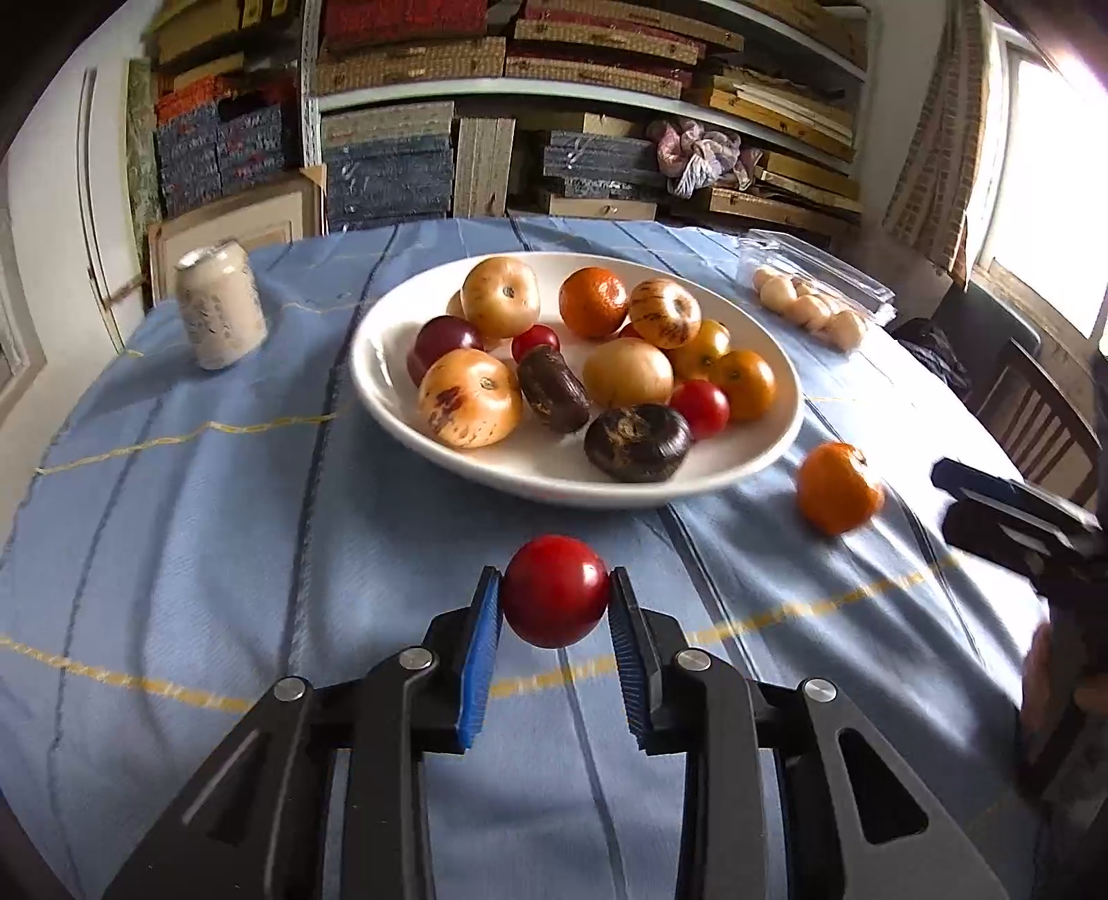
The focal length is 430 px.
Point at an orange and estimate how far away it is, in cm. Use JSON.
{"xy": [838, 488], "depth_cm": 16.5}
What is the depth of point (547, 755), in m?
0.11
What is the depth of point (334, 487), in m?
0.18
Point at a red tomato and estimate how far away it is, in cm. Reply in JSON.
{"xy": [555, 590], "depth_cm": 11.0}
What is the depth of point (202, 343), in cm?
22.1
